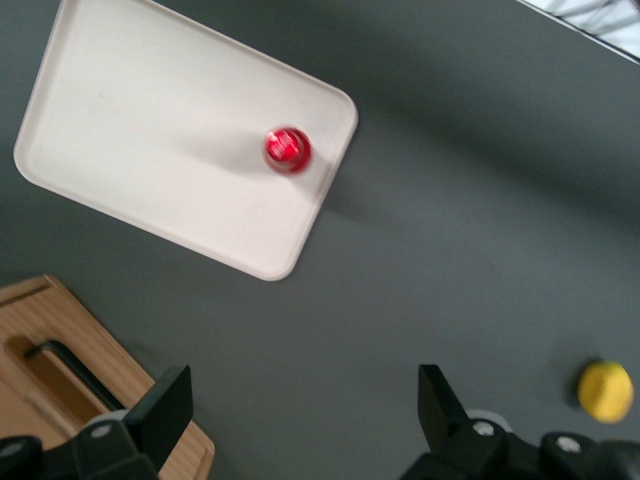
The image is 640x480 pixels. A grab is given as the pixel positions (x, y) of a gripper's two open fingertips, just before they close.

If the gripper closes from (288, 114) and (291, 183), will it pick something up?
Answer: Yes

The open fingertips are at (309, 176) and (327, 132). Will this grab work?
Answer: No

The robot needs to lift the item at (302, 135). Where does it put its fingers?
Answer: [[262, 162], [315, 135]]

